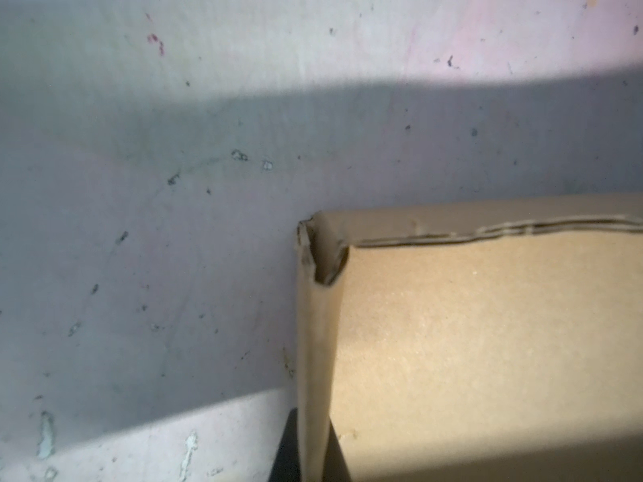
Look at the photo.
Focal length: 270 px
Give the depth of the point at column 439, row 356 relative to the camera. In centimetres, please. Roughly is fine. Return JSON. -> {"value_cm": 12}
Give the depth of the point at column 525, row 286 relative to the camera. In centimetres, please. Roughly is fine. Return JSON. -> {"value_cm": 12}
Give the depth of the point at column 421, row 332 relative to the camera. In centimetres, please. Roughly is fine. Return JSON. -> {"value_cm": 11}
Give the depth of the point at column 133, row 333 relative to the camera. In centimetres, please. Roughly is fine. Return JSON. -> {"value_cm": 8}
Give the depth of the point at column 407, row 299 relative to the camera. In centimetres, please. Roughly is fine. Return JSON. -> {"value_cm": 11}
